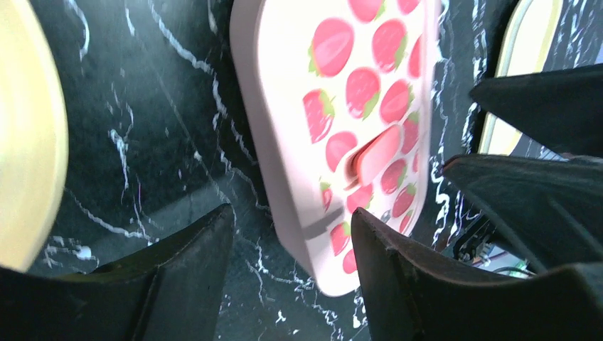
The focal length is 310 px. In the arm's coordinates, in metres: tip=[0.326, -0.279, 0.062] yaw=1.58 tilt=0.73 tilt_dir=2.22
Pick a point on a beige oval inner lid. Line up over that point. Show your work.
Beige oval inner lid: pixel (32, 106)
Where the gripper would land: (291, 209)
Gap right in the picture ≈ -0.084 m
Gap up in the picture ≈ 0.058 m
Picture right, in the arm's axes = (cos(yaw), sin(yaw)) = (cos(1.58), sin(1.58)) = (-0.009, 1.000)
Picture up, in the arm's axes = (-sin(yaw), cos(yaw)) = (-1.000, -0.009)
Move = gap right × picture right + gap up × picture up = -0.084 × (-0.009, 1.000) + 0.058 × (-1.000, -0.009) = (-0.057, -0.085) m
New position = tip + move = (0.326, -0.279) + (-0.057, -0.085) = (0.269, -0.364) m
Distance to move = √((-0.057)² + (-0.085)²) = 0.102 m
Lined up already (within 0.02 m)? 0.102 ≥ 0.02, so no
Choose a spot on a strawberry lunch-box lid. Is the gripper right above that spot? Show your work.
Strawberry lunch-box lid: pixel (333, 57)
Where the gripper would land: (291, 209)
Gap right in the picture ≈ 0.011 m
Gap up in the picture ≈ 0.070 m
Picture right, in the arm's axes = (cos(yaw), sin(yaw)) = (cos(1.58), sin(1.58)) = (-0.009, 1.000)
Picture up, in the arm's axes = (-sin(yaw), cos(yaw)) = (-1.000, -0.009)
Move = gap right × picture right + gap up × picture up = 0.011 × (-0.009, 1.000) + 0.070 × (-1.000, -0.009) = (-0.070, 0.010) m
New position = tip + move = (0.326, -0.279) + (-0.070, 0.010) = (0.256, -0.269) m
Distance to move = √((-0.070)² + 0.010²) = 0.071 m
Lined up (within 0.02 m)? 0.071 ≥ 0.02, so no
